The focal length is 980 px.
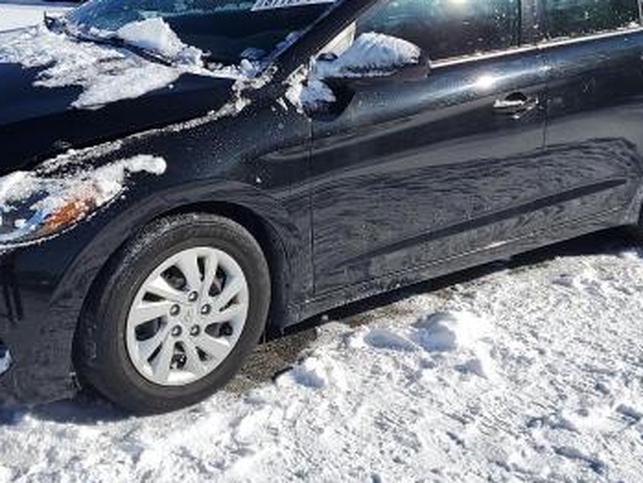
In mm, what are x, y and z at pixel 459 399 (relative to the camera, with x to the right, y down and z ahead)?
(463, 529, 3375)

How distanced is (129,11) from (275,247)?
1.44 meters

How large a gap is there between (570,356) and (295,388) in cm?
106

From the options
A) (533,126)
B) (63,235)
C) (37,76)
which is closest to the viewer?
(63,235)

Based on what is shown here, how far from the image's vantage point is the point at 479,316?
405 centimetres

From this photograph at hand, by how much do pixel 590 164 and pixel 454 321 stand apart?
107 cm

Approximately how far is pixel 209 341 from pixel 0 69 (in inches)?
50.4

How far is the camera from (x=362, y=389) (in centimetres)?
341

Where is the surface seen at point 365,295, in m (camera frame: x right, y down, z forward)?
(0.16, 0.20, 3.71)

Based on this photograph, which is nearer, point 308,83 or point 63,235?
point 63,235

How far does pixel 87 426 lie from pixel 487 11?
2.26 metres

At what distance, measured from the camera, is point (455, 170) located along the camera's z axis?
3.84 m

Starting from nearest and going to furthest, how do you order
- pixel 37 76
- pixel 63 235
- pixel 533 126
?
pixel 63 235 → pixel 37 76 → pixel 533 126

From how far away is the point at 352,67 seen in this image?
343cm

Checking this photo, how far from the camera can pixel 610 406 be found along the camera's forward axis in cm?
338

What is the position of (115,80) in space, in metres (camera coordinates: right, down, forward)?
(-0.71, -0.55, 3.33)

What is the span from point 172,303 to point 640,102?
2.52 meters

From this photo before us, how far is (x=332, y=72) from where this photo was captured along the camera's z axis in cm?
344

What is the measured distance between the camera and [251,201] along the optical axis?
3.23 meters

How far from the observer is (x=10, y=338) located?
2869mm

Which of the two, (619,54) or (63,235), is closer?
(63,235)

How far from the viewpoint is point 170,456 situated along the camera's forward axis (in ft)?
9.73

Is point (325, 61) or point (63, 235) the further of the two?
point (325, 61)
